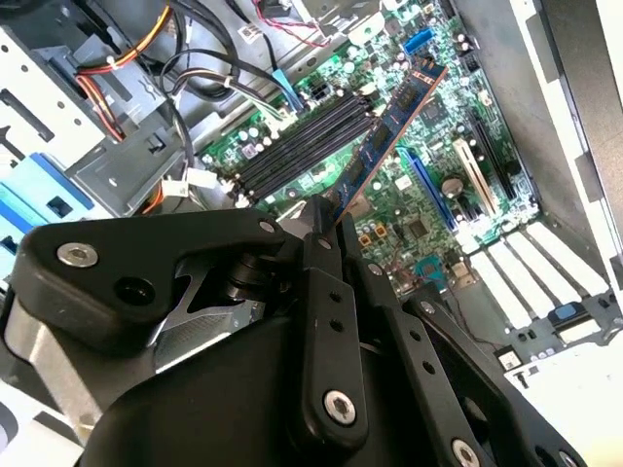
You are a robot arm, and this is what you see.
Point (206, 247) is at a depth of 9.1 cm.
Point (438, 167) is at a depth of 36.0 cm.
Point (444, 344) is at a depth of 10.5 cm.
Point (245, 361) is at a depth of 7.2 cm.
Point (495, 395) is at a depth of 9.1 cm.
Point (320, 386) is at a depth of 6.7 cm.
